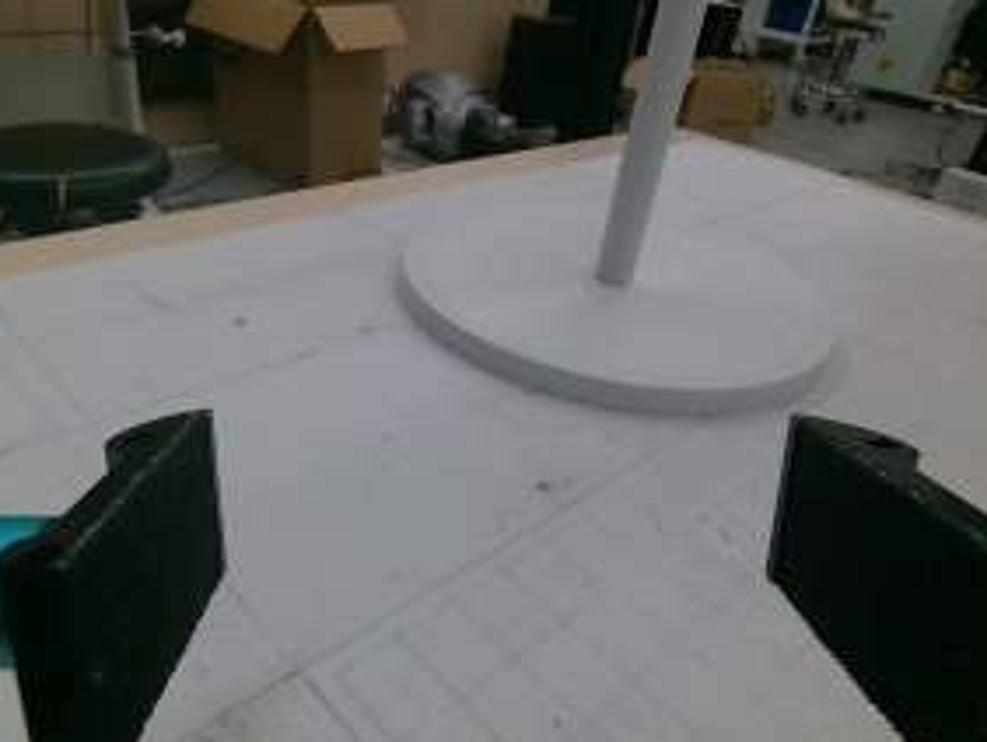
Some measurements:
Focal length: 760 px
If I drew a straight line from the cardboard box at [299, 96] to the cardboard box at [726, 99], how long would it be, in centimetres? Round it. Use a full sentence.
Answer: The cardboard box at [299, 96] and the cardboard box at [726, 99] sit about 161 cm from each other.
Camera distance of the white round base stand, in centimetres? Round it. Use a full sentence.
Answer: The distance between the lens and the white round base stand is 34 cm.
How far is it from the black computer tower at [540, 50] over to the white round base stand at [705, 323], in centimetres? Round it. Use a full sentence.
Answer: The distance separating the black computer tower at [540, 50] and the white round base stand at [705, 323] is roughly 290 cm.
